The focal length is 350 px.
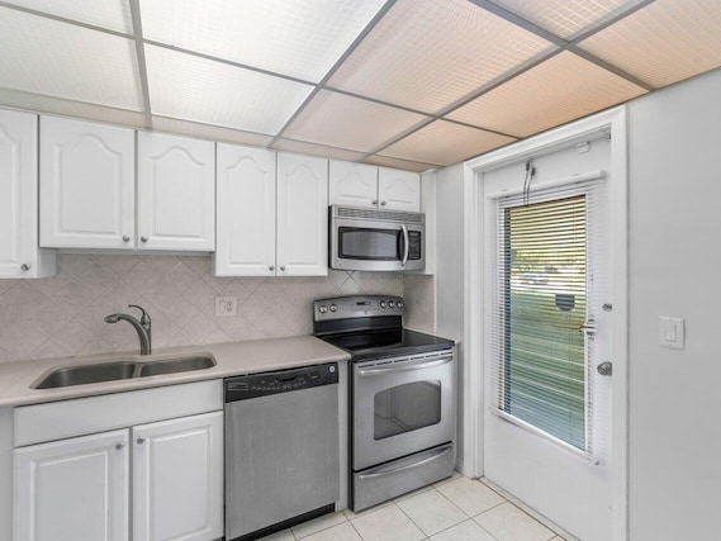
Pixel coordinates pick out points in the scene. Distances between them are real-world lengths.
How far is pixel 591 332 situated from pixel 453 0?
167 centimetres

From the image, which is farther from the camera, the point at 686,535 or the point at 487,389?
the point at 487,389

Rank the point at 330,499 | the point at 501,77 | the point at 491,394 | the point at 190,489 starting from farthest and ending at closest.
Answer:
1. the point at 491,394
2. the point at 330,499
3. the point at 190,489
4. the point at 501,77

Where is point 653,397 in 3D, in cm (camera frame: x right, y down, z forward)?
(124, 54, 151)

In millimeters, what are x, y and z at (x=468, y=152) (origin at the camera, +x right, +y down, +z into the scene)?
(700, -767, 2293)

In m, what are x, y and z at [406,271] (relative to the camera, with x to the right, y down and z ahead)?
(0.35, 0.01, 2.71)

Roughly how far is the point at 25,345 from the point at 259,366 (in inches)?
50.2

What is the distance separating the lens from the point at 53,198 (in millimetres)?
1673

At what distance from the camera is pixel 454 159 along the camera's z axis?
2415 mm

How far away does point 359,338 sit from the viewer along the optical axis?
2662 mm

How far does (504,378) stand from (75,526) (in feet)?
7.69

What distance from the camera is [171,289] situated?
7.21 ft

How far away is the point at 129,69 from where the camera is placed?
1.31 m

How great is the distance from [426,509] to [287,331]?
1429mm

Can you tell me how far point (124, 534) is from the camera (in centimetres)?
155

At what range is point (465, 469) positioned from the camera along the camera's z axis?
2440 millimetres

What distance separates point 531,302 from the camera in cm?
213

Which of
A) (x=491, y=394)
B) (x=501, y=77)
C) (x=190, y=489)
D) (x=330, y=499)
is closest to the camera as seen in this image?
(x=501, y=77)

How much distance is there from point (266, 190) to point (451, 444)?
82.2 inches

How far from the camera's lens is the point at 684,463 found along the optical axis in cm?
142

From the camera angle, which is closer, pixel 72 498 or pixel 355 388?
pixel 72 498

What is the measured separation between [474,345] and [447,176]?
4.01ft

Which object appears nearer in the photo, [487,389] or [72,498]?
[72,498]
